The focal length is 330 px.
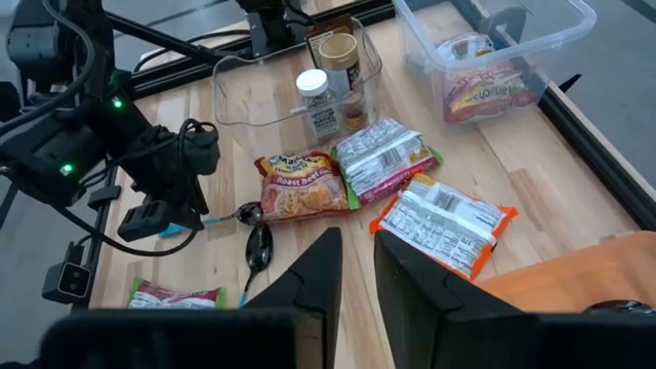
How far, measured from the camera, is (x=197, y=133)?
412 millimetres

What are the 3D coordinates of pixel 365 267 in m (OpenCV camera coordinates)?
(0.047, 0.104, 0.427)

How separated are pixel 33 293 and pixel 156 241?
5.240 feet

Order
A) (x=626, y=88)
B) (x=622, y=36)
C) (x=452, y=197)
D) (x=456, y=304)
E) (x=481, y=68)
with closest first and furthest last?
(x=456, y=304) < (x=481, y=68) < (x=452, y=197) < (x=626, y=88) < (x=622, y=36)

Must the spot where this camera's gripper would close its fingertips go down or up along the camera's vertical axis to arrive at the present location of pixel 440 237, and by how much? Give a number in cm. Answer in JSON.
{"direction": "down", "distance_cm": 4.3}

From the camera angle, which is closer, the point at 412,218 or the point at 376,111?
the point at 412,218

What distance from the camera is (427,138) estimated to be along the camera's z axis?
1.694ft

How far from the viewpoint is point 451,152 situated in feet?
1.623

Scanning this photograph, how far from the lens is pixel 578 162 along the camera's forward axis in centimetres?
44.4

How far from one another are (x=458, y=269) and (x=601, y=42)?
1.974 metres

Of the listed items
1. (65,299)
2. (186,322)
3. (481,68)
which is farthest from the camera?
(65,299)

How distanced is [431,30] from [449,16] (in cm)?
5.3

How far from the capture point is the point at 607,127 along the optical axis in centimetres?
140.8

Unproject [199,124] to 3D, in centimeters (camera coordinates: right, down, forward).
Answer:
(-16.6, -7.9, 42.7)

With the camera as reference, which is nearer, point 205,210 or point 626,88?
point 205,210

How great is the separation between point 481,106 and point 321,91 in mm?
228

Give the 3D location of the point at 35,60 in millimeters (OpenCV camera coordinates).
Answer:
(-259, -111, 292)

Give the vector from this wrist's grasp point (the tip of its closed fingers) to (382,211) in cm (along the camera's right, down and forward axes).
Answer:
(6.4, 1.7, 35.2)

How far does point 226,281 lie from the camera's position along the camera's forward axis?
457 mm

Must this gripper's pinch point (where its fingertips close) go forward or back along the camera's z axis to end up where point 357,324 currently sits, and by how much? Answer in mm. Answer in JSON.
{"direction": "forward", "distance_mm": 283}

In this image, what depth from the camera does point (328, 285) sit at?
0.224 ft

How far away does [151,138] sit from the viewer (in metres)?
0.379

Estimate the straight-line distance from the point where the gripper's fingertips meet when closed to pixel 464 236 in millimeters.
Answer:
322

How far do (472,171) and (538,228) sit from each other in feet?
0.362

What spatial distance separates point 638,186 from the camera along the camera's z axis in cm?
39.5

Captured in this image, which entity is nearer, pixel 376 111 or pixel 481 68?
pixel 481 68

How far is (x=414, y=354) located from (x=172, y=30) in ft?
10.419
